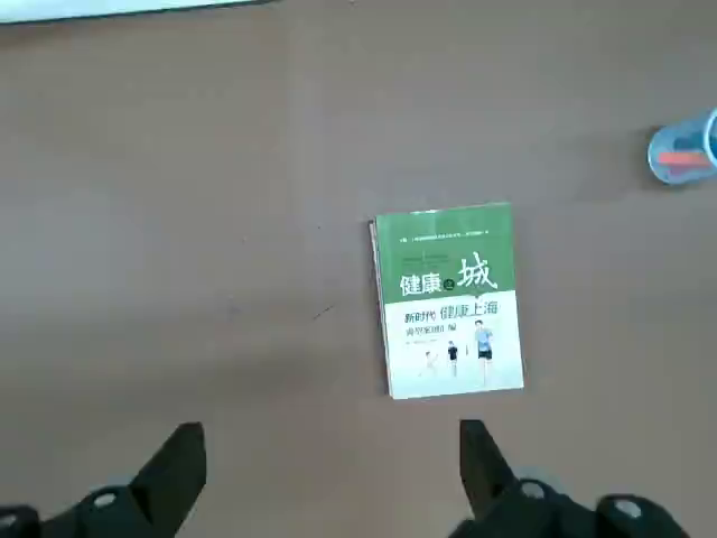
how far ahead of the gripper tips is the book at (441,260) along its axis
In mm, please. Digits only.
=> 404
Tell me the horizontal and vertical moves to align the end effector with the book. In mm, please. Digits only. Use signs: + is left and up.
=> [-111, 21]
